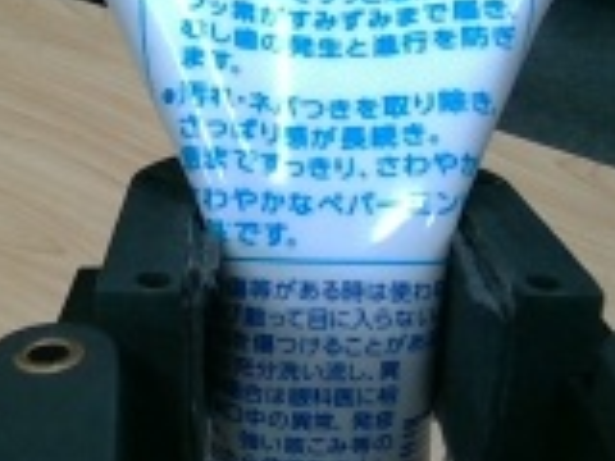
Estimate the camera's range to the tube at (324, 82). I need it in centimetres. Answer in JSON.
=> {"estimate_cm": 8}
